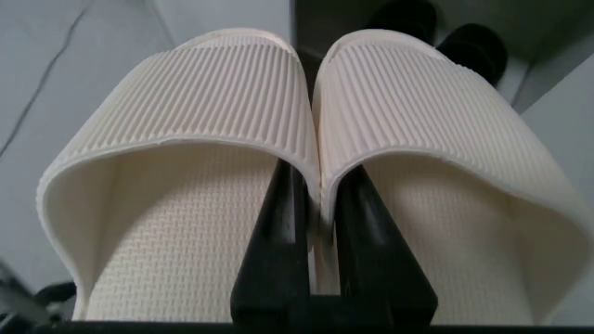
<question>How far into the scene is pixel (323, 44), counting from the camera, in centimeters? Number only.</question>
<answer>52.2</answer>
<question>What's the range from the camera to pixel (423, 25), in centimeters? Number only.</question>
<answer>50.2</answer>
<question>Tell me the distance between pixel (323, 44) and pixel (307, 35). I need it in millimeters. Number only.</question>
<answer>31</answer>
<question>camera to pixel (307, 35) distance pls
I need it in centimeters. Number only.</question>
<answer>52.0</answer>
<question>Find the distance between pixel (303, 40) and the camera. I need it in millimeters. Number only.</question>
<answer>517</answer>
